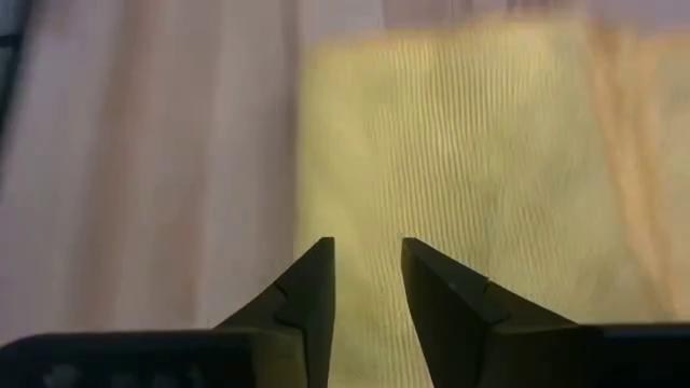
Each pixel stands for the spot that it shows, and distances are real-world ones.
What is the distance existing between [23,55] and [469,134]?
0.273 meters

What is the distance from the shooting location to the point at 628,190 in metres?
0.129

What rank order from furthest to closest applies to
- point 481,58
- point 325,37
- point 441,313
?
point 325,37, point 481,58, point 441,313

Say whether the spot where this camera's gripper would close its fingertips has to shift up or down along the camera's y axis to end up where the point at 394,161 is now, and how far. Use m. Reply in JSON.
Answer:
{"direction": "up", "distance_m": 0.033}

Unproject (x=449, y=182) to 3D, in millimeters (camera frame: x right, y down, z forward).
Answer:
(44, -5, 145)

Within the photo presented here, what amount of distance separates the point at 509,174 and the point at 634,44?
74mm

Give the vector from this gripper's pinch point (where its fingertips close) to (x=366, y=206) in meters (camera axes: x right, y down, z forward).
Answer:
(-0.001, -0.013, 0.041)

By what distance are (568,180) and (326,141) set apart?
10.0 centimetres

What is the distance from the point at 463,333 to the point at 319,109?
0.398 feet

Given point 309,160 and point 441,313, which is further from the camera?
point 309,160

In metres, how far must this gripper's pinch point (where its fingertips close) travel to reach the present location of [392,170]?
0.052

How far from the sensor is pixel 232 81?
0.594ft

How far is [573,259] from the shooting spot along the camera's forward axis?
12.7 cm

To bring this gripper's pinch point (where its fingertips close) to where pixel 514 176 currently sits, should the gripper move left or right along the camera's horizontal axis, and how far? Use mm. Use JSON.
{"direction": "right", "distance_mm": 58}

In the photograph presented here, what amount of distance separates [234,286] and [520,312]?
0.404ft

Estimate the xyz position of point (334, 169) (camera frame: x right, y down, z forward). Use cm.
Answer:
(-0.4, -1.1, 15.6)

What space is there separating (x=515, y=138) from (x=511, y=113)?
0.44 inches

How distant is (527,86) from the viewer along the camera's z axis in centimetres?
14.7

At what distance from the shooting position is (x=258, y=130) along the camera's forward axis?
0.171 m

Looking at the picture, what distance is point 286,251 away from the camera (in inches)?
6.04

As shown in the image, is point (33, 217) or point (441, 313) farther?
point (33, 217)

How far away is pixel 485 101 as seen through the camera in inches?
5.90

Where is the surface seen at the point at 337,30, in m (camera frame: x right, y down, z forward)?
(-0.002, -0.081, 0.174)

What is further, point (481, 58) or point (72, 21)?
point (72, 21)

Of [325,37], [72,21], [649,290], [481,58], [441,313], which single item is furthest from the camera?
[72,21]

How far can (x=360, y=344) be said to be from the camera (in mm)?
138

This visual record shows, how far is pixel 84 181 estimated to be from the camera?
18.6cm
